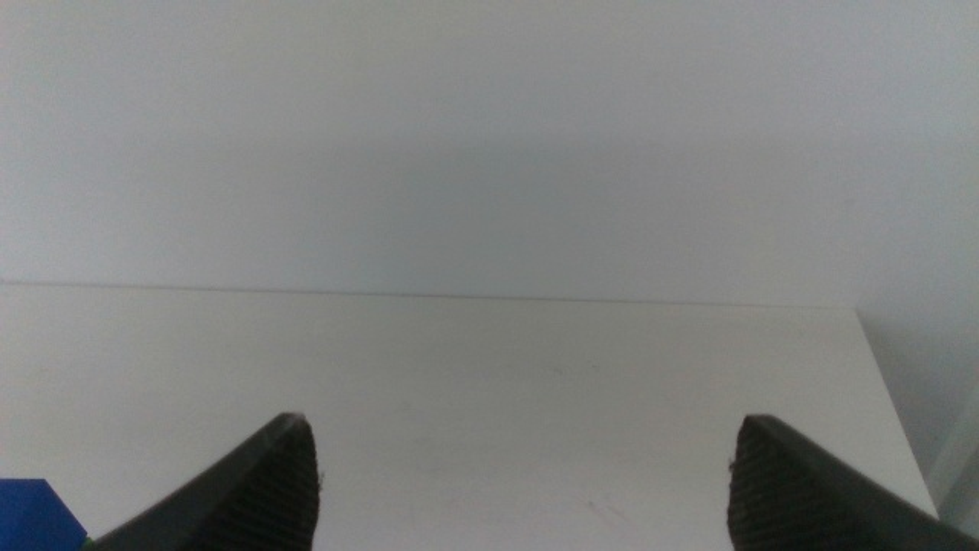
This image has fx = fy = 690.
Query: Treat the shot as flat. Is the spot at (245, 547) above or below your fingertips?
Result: Below
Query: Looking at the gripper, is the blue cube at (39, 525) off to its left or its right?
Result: Left
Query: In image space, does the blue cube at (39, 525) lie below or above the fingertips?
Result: Below
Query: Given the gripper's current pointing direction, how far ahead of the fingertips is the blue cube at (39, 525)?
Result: Roughly 17.3 centimeters
